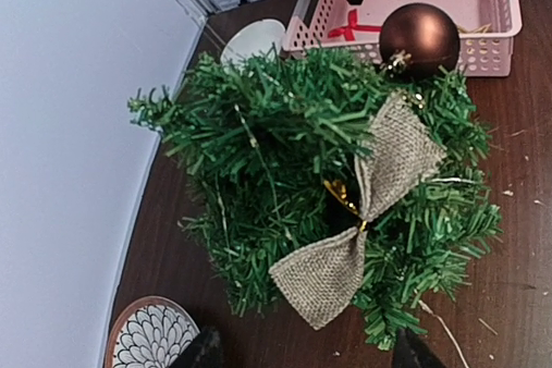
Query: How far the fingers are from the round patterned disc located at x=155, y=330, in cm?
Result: 45.0 cm
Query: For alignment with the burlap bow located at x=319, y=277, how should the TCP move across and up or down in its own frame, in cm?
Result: right: 0.6 cm, then down: 3.7 cm
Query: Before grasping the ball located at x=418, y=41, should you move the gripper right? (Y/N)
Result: Y
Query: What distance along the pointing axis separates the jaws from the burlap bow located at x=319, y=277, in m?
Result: 0.069 m
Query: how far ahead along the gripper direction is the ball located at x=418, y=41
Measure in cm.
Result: 12.9 cm
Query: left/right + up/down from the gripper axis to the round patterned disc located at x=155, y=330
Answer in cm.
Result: left: 21.1 cm, then down: 31.7 cm
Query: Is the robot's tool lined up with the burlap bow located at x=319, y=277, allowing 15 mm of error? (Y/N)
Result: N
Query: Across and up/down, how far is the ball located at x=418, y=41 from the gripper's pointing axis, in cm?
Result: right: 5.9 cm, then up: 6.7 cm
